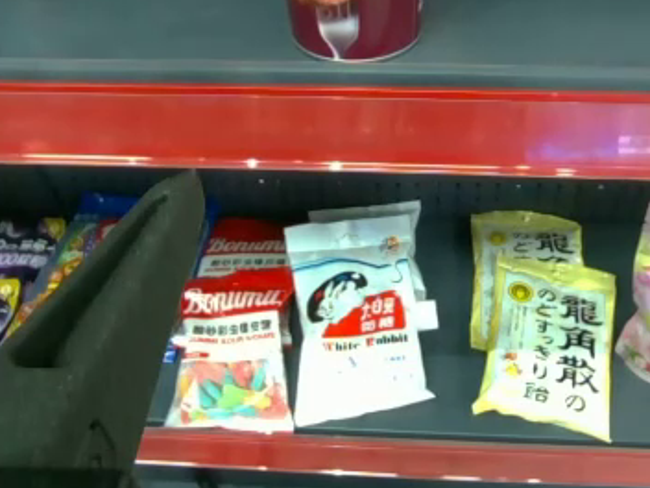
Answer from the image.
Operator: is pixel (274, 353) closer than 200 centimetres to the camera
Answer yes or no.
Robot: Yes
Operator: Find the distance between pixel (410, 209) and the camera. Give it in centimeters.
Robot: 72
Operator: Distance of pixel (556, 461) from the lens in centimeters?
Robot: 57
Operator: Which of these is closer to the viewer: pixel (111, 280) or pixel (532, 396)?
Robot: pixel (111, 280)
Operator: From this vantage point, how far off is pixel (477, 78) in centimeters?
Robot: 26
